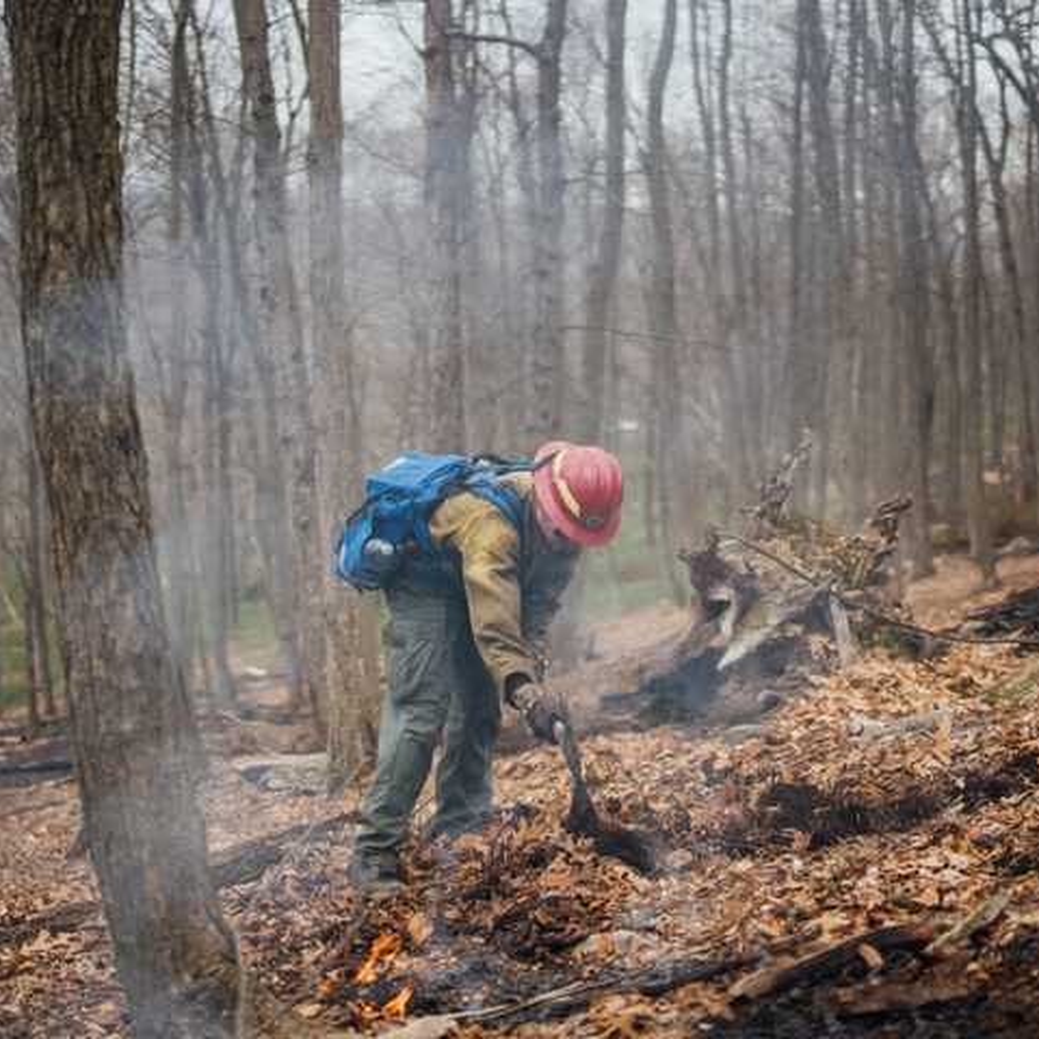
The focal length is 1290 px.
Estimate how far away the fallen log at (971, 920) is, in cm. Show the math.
Endpoints: (930, 955), (1012, 894)
Physical span ≈ 30.1 cm
Span in the image = sqrt((1012 - 930)^2 + (955 - 894)^2) = 102 px
Distance from the camera = focal length * physical span / span in the image = 1290 * 30.1 / 102 = 380.7 cm
